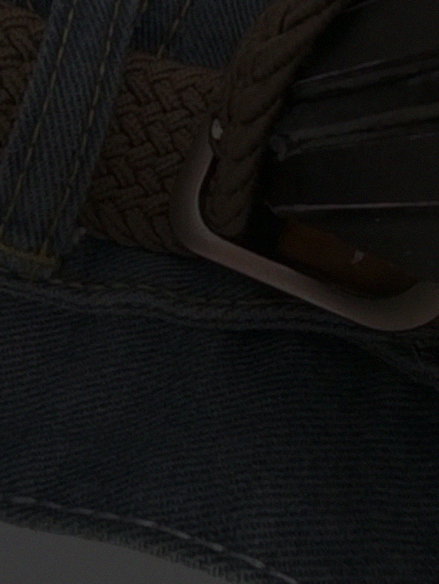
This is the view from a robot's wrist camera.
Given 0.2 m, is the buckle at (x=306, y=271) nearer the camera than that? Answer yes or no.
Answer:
Yes.
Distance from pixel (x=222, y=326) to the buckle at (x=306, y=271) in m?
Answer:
Approx. 0.018 m.
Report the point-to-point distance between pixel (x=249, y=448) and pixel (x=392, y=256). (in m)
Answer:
Approx. 0.041 m.
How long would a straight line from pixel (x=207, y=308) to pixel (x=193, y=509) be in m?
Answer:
Approx. 0.027 m.
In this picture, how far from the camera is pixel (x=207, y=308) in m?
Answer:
Approx. 0.096 m.
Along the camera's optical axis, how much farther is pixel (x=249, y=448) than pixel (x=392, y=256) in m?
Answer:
Approx. 0.031 m.
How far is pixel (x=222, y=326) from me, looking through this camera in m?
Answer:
Approx. 0.097 m.
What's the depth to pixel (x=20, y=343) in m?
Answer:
Approx. 0.099 m.
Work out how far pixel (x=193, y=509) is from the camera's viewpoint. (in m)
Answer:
Approx. 0.094 m.
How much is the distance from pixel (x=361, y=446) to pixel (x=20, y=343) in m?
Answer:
Approx. 0.050 m.
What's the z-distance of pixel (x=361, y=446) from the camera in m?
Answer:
Approx. 0.095 m.
